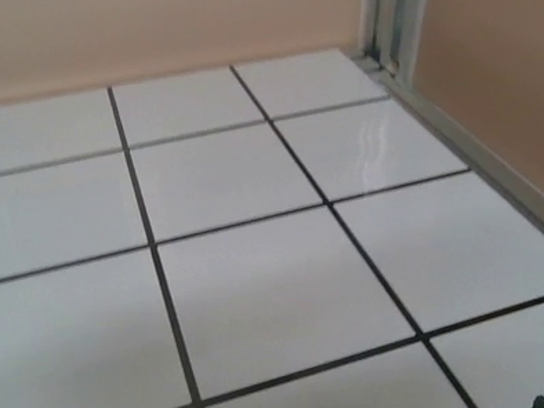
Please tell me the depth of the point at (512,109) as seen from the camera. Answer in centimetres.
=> 38.7 centimetres
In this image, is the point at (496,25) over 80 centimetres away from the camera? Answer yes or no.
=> no
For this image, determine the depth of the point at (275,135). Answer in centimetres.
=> 37.0 centimetres
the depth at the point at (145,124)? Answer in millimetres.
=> 384 millimetres
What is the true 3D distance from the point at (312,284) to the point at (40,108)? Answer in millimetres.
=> 265 millimetres
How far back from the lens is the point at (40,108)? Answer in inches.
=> 15.9 inches
